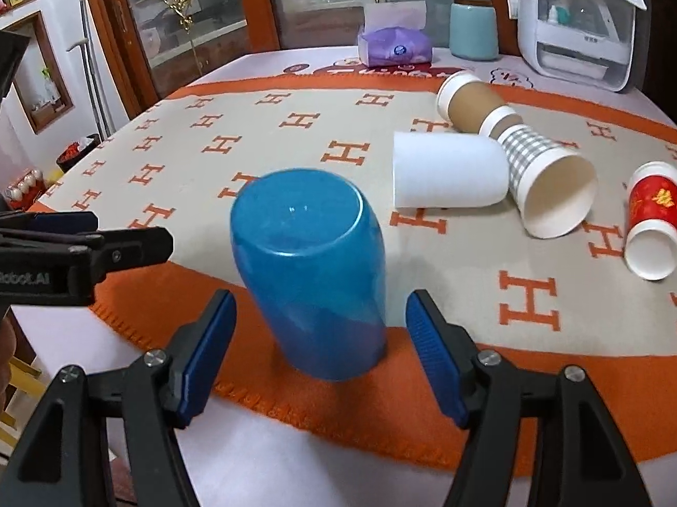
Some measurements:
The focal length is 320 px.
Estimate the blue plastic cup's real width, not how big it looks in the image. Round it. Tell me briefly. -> I'd put it at 5 cm.
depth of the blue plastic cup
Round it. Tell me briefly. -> Close to 11 cm.
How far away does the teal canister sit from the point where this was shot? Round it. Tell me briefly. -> The depth is 52 cm.
